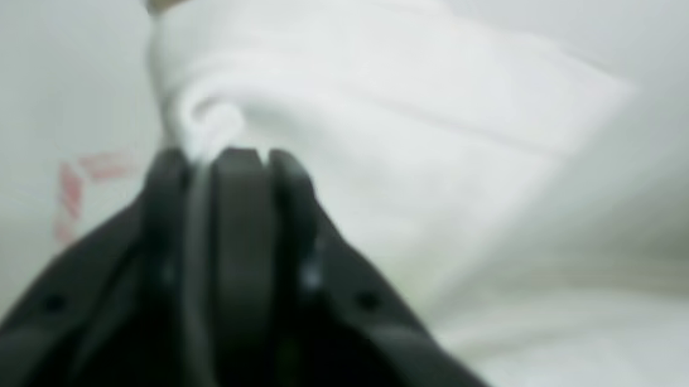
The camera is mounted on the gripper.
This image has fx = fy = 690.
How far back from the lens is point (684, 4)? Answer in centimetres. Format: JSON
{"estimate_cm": 42.8}
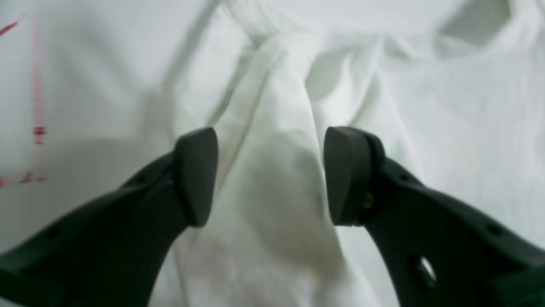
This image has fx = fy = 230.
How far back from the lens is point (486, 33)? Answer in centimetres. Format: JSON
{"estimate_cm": 18.5}
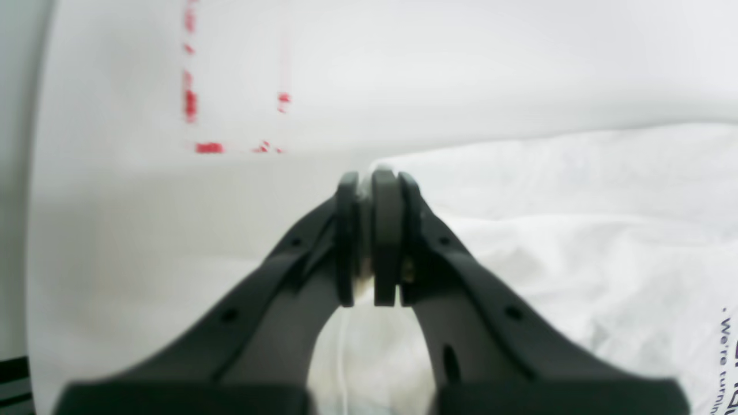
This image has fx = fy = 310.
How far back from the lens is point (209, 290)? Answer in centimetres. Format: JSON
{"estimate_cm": 23.4}
